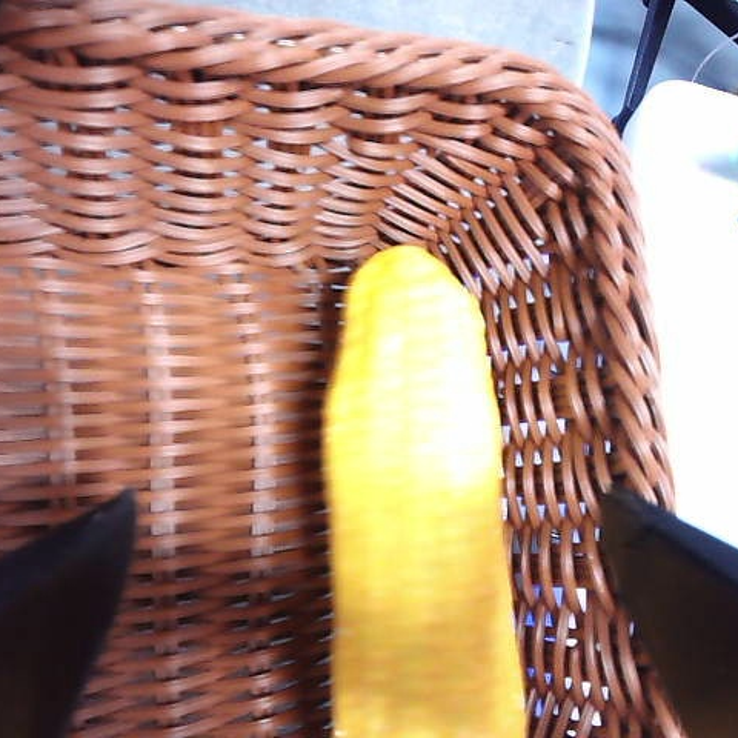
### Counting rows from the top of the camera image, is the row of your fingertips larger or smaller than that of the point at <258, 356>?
larger

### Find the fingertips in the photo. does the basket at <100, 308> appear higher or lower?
higher

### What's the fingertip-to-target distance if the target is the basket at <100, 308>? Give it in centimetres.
11.4

